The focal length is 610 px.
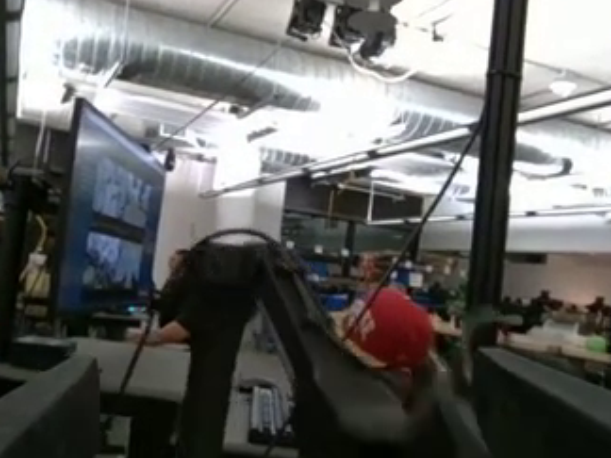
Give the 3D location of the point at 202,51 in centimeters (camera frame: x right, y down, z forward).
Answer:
(-74.6, -126.5, 436.8)

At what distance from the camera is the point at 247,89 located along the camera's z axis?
15.442ft

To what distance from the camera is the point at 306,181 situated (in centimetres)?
603.5

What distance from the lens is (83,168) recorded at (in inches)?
46.53

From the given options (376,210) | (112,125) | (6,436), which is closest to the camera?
(6,436)

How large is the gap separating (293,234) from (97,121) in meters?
4.760

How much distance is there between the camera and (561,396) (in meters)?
0.086

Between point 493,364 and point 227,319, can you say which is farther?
point 227,319

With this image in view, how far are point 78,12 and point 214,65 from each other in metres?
1.003

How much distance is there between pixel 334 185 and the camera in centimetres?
607.2

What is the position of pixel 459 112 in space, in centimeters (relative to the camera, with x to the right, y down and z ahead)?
(118.7, -91.5, 506.2)

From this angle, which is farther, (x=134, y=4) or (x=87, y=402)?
(x=134, y=4)

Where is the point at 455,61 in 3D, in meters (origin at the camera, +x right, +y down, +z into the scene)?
(1.063, -1.211, 4.666)

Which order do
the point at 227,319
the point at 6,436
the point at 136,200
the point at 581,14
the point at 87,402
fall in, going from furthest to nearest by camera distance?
the point at 581,14
the point at 136,200
the point at 227,319
the point at 87,402
the point at 6,436

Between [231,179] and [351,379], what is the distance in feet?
18.256

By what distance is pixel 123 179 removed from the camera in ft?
4.582

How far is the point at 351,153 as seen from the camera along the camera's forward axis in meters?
5.887

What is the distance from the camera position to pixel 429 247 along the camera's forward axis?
5676mm

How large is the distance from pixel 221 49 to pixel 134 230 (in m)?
3.209

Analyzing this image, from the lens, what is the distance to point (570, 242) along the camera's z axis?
6.140 m

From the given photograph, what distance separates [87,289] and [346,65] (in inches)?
151.92

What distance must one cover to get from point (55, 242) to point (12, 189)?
22.9cm

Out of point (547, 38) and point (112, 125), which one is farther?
point (547, 38)
